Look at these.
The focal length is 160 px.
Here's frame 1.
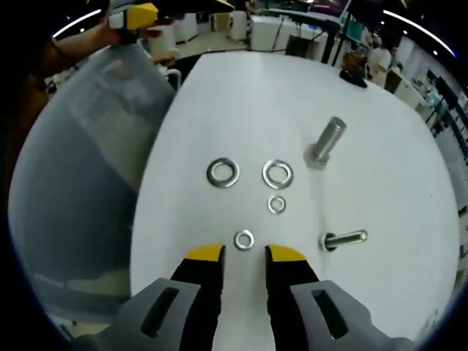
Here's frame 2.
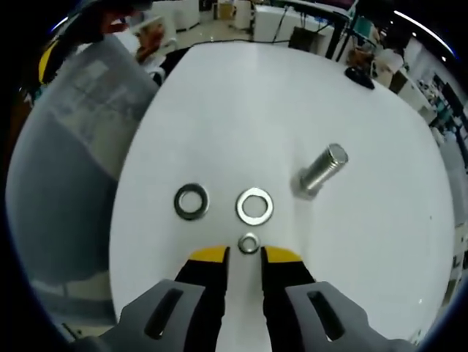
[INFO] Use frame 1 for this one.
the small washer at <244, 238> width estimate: 18 millimetres
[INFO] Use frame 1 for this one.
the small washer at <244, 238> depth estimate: 138 millimetres
